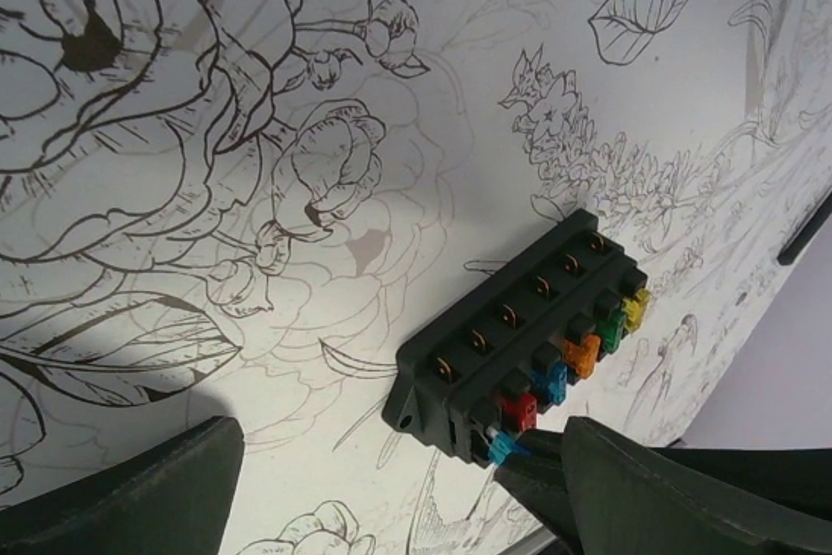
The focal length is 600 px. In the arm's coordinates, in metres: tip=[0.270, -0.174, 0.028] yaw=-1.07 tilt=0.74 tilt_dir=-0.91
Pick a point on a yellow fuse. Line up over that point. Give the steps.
Yellow fuse: at (634, 307)
Where the gripper would land: (312, 370)
Error right in the image ≈ 0.116 m
Error up in the image ≈ -0.020 m, ignoring height (the point only appears above the landing spot because of the viewpoint)
Image right, in the arm's axes = (cos(yaw), sin(yaw)) = (cos(-1.07), sin(-1.07)) = (0.480, -0.877)
Image up, in the arm's axes = (-sin(yaw), cos(yaw)) = (0.877, 0.480)
Move = error right × image right + error up × image up = 0.116 × (0.480, -0.877) + (-0.020) × (0.877, 0.480) = (0.038, -0.111) m
Goal = tip + move = (0.270, -0.174) + (0.038, -0.111) = (0.308, -0.285) m
Length of the move = √(0.038² + (-0.111)²) = 0.117 m
Lined up already (within 0.02 m)? 0.117 ≥ 0.02, so no
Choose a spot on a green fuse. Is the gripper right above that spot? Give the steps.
Green fuse: at (609, 329)
Where the gripper would land: (312, 370)
Error right in the image ≈ 0.102 m
Error up in the image ≈ -0.024 m, ignoring height (the point only appears above the landing spot because of the viewpoint)
Image right, in the arm's axes = (cos(yaw), sin(yaw)) = (cos(-1.07), sin(-1.07)) = (0.480, -0.877)
Image up, in the arm's axes = (-sin(yaw), cos(yaw)) = (0.877, 0.480)
Move = error right × image right + error up × image up = 0.102 × (0.480, -0.877) + (-0.024) × (0.877, 0.480) = (0.028, -0.101) m
Goal = tip + move = (0.270, -0.174) + (0.028, -0.101) = (0.298, -0.275) m
Length of the move = √(0.028² + (-0.101)²) = 0.105 m
Lined up (within 0.02 m)? 0.105 ≥ 0.02, so no
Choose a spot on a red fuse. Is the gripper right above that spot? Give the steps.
Red fuse: at (523, 410)
Where the gripper would land: (312, 370)
Error right in the image ≈ 0.053 m
Error up in the image ≈ -0.028 m
Image right, in the arm's axes = (cos(yaw), sin(yaw)) = (cos(-1.07), sin(-1.07)) = (0.480, -0.877)
Image up, in the arm's axes = (-sin(yaw), cos(yaw)) = (0.877, 0.480)
Move = error right × image right + error up × image up = 0.053 × (0.480, -0.877) + (-0.028) × (0.877, 0.480) = (0.001, -0.060) m
Goal = tip + move = (0.270, -0.174) + (0.001, -0.060) = (0.271, -0.234) m
Length of the move = √(0.001² + (-0.060)²) = 0.060 m
Lined up (within 0.02 m)? 0.060 ≥ 0.02, so no
